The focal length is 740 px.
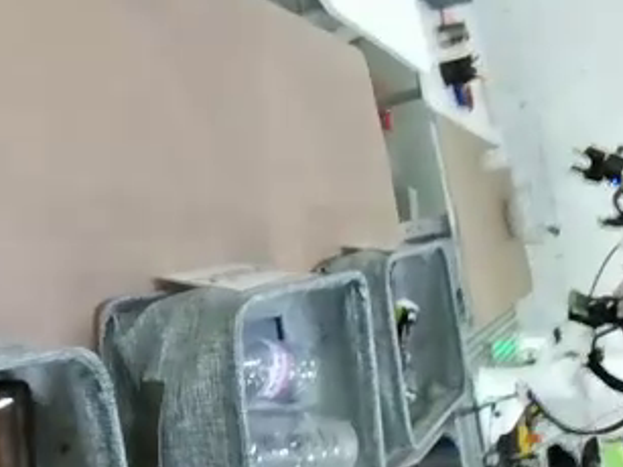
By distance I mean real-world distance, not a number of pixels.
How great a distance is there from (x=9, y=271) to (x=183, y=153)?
0.778 feet

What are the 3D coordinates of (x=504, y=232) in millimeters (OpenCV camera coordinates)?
(653, -8, 2438)

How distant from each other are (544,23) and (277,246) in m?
2.904

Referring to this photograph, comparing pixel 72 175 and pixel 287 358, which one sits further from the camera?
pixel 287 358

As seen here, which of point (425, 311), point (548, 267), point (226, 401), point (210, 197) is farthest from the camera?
point (548, 267)

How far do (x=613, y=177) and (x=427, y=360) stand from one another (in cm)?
116.2

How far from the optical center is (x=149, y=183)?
0.579m

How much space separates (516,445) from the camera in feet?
7.046

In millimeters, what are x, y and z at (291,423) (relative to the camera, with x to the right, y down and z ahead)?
(-18, 179, 681)

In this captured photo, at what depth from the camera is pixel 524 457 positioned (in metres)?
2.199

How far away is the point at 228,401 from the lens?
0.441m

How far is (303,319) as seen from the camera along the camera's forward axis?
27.89 inches

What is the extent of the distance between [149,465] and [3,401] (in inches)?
5.56

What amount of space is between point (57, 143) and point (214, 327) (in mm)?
173

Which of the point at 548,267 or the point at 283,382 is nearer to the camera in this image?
the point at 283,382

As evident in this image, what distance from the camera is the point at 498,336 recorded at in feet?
7.900

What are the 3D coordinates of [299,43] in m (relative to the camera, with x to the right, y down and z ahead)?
(-0.013, -0.243, 0.923)

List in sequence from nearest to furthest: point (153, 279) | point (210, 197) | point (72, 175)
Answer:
point (72, 175) < point (153, 279) < point (210, 197)

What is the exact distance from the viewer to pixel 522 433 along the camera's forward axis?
2.164 m

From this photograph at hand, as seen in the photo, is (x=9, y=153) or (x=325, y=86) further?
(x=325, y=86)

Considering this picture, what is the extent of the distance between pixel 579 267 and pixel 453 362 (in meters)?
2.274

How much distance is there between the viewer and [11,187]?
44.3 cm

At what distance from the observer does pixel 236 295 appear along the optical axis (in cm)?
48.0
